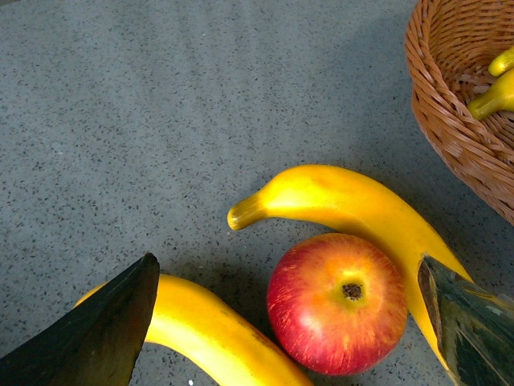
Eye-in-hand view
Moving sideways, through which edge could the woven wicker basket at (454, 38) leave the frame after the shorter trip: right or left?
Right
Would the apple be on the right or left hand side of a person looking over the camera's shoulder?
Right
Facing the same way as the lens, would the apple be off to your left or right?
Right
